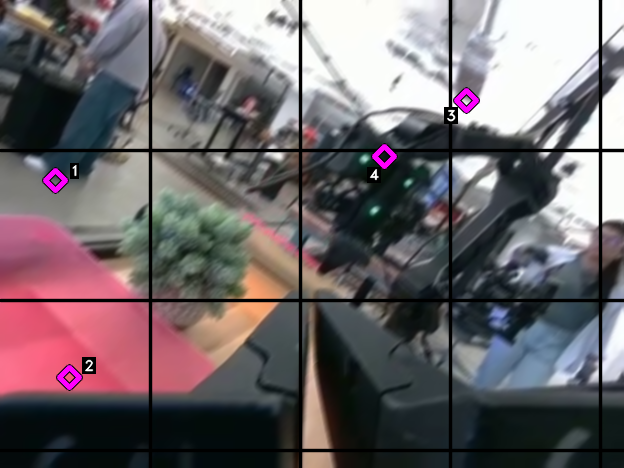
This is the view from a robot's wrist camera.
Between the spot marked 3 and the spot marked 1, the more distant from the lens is the spot marked 3.
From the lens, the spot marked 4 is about 58 centimetres away.
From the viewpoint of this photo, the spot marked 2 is 32 centimetres away.
